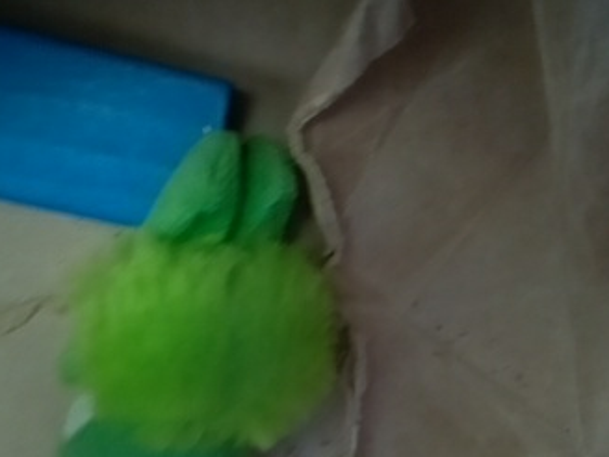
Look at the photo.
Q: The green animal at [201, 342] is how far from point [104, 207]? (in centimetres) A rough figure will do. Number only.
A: 3
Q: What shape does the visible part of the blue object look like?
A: A flat rectangle
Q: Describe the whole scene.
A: A fuzzy lime-green object with smooth, darker green parts sits next to a flat blue object on a light brown surface. Crumpled brown paper-like material with a rough edge fills the right side. The picture is dim and blurry.
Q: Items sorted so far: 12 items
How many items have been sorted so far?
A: 12 items
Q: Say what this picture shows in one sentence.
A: A blurry close-up shows a fluffy green toy-like object beside a blue block and some creased brown paper-like material.
